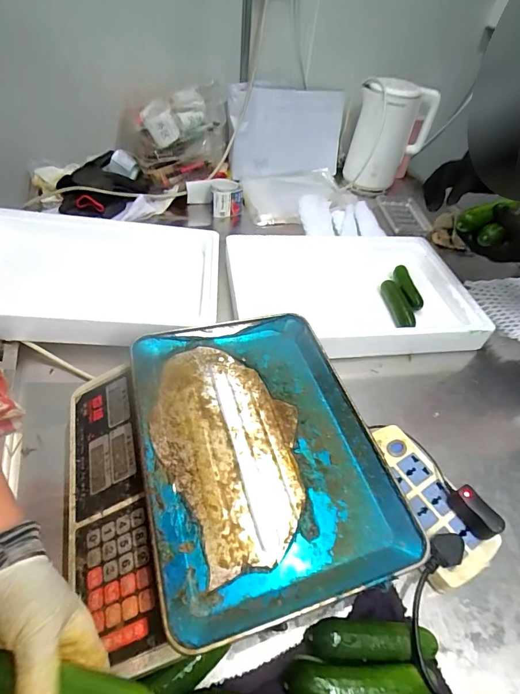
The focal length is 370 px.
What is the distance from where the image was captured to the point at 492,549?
411mm

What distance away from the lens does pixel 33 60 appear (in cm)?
79.9

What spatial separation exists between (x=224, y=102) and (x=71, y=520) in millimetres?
808

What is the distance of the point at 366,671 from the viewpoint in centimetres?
33.4

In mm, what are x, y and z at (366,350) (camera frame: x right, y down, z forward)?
(179, 5, 615)

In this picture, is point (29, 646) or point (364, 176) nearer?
point (29, 646)

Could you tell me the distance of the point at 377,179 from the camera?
0.983 metres

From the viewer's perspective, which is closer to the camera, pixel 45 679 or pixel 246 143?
pixel 45 679

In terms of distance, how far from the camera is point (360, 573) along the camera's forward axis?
0.318m

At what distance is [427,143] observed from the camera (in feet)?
3.629

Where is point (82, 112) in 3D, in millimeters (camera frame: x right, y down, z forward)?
(-411, -543, 847)

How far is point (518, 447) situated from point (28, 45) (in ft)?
3.958

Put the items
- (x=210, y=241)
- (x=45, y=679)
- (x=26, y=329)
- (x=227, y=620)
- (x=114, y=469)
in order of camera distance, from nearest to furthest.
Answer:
(x=45, y=679) → (x=227, y=620) → (x=114, y=469) → (x=26, y=329) → (x=210, y=241)

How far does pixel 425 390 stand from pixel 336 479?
299mm

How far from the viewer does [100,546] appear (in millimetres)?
362

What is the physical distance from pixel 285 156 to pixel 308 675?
1.060 meters

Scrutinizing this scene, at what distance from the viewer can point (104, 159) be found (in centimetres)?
86.6

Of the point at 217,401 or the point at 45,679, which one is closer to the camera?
the point at 45,679

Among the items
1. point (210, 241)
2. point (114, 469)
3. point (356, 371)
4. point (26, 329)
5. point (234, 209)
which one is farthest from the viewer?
point (234, 209)

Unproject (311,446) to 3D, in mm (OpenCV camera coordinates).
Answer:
(56, 109, 399)

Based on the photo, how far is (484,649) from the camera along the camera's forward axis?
37.5cm

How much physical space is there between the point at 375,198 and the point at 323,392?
0.793 m

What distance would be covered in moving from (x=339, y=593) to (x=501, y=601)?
23.9cm
